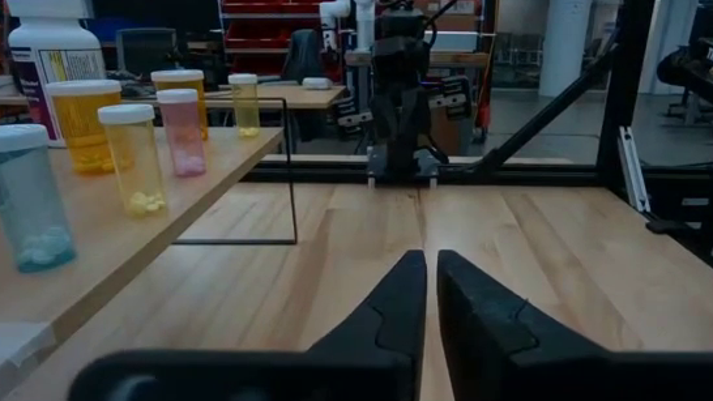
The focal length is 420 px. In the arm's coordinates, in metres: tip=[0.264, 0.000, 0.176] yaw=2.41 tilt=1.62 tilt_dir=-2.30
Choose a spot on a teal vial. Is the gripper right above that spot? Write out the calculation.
Teal vial: at (24, 196)
Spot straight below the gripper: below the picture
Error right in the picture ≈ -0.172 m
Error up in the picture ≈ 0.075 m
Picture right, in the arm's axes = (cos(yaw), sin(yaw)) = (cos(2.41), sin(2.41)) = (-0.744, 0.668)
Picture up, in the arm's axes = (-sin(yaw), cos(yaw)) = (-0.668, -0.744)
Move = error right × picture right + error up × picture up = -0.172 × (-0.744, 0.668) + 0.075 × (-0.668, -0.744) = (0.078, -0.171) m
Goal = tip + move = (0.264, 0.000) + (0.078, -0.171) = (0.342, -0.171) m
Distance to move = √(0.078² + (-0.171)²) = 0.188 m
Lined up (within 0.02 m)? 0.188 ≥ 0.02, so no
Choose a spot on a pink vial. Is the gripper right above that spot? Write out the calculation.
Pink vial: at (182, 131)
Spot straight below the gripper: below the picture
Error right in the picture ≈ -0.168 m
Error up in the picture ≈ 0.208 m
Picture right, in the arm's axes = (cos(yaw), sin(yaw)) = (cos(2.41), sin(2.41)) = (-0.744, 0.668)
Picture up, in the arm's axes = (-sin(yaw), cos(yaw)) = (-0.668, -0.744)
Move = error right × picture right + error up × picture up = -0.168 × (-0.744, 0.668) + 0.208 × (-0.668, -0.744) = (-0.014, -0.267) m
Goal = tip + move = (0.264, 0.000) + (-0.014, -0.267) = (0.250, -0.267) m
Distance to move = √((-0.014)² + (-0.267)²) = 0.267 m
Lined up (within 0.02 m)? 0.267 ≥ 0.02, so no
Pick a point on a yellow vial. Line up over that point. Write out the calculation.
Yellow vial: at (133, 156)
Spot straight below the gripper: below the picture
Error right in the picture ≈ -0.159 m
Error up in the picture ≈ 0.134 m
Picture right, in the arm's axes = (cos(yaw), sin(yaw)) = (cos(2.41), sin(2.41)) = (-0.744, 0.668)
Picture up, in the arm's axes = (-sin(yaw), cos(yaw)) = (-0.668, -0.744)
Move = error right × picture right + error up × picture up = -0.159 × (-0.744, 0.668) + 0.134 × (-0.668, -0.744) = (0.029, -0.206) m
Goal = tip + move = (0.264, 0.000) + (0.029, -0.206) = (0.293, -0.206) m
Distance to move = √(0.029² + (-0.206)²) = 0.208 m
Lined up already (within 0.02 m)? 0.208 ≥ 0.02, so no
